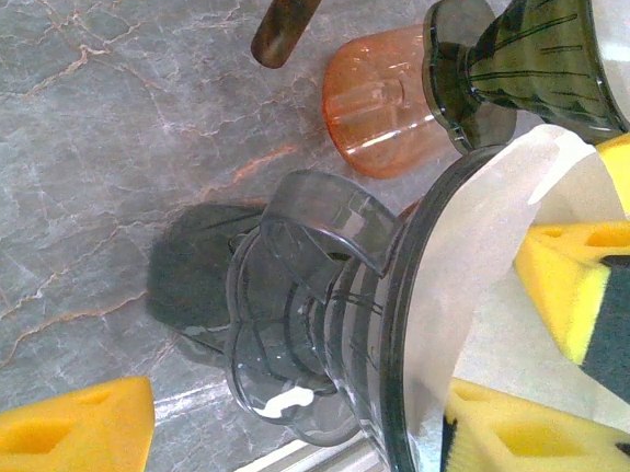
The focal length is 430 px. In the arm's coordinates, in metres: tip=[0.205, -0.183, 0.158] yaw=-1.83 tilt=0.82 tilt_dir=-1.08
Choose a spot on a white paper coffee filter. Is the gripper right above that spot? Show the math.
White paper coffee filter: pixel (477, 248)
Spot straight below the gripper: (96, 325)
Offset right in the image ≈ 0.021 m
Offset up in the image ≈ 0.030 m
Image right, in the arm's axes = (cos(yaw), sin(yaw)) = (cos(-1.83), sin(-1.83)) = (-0.256, -0.967)
Image up, in the arm's axes = (-sin(yaw), cos(yaw)) = (0.967, -0.256)
Move = offset right × image right + offset up × image up = 0.021 × (-0.256, -0.967) + 0.030 × (0.967, -0.256) = (0.024, -0.028) m
Goal = tip + move = (0.205, -0.183) + (0.024, -0.028) = (0.229, -0.211) m
Length of the move = √(0.024² + (-0.028)²) = 0.037 m
Lined up (within 0.02 m)? 0.037 ≥ 0.02, so no
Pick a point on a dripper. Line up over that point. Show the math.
Dripper: pixel (312, 323)
Spot straight below the gripper: (96, 325)
Offset right in the image ≈ 0.045 m
Offset up in the image ≈ 0.008 m
Image right, in the arm's axes = (cos(yaw), sin(yaw)) = (cos(-1.83), sin(-1.83)) = (-0.256, -0.967)
Image up, in the arm's axes = (-sin(yaw), cos(yaw)) = (0.967, -0.256)
Move = offset right × image right + offset up × image up = 0.045 × (-0.256, -0.967) + 0.008 × (0.967, -0.256) = (-0.004, -0.046) m
Goal = tip + move = (0.205, -0.183) + (-0.004, -0.046) = (0.201, -0.229) m
Length of the move = √((-0.004)² + (-0.046)²) = 0.046 m
Lined up before the move (within 0.02 m)? 0.046 ≥ 0.02, so no
